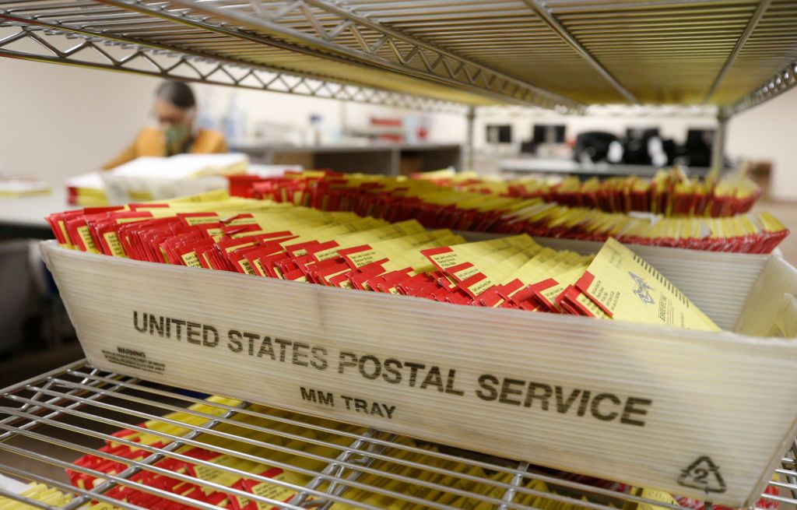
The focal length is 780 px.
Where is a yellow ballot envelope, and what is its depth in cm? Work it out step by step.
Pixel: (633, 293)
Edges: (584, 275), (719, 329)
Span in pixels = √((719 - 584)² + (329 - 275)²) = 145 px
Physical span ≈ 11.7 cm
Distance = focal length · physical span / span in pixels = 780 · 11.7 / 145 = 62.9 cm
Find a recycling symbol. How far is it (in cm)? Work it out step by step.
Pixel: (703, 476)
Edges: (682, 471), (725, 481)
Span in pixels = √((725 - 682)² + (481 - 471)²) = 44 px
Physical span ≈ 3.2 cm
Distance = focal length · physical span / span in pixels = 780 · 3.2 / 44 = 56.7 cm
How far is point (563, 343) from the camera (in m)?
0.559
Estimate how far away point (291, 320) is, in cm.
61.3
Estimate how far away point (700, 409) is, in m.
0.549
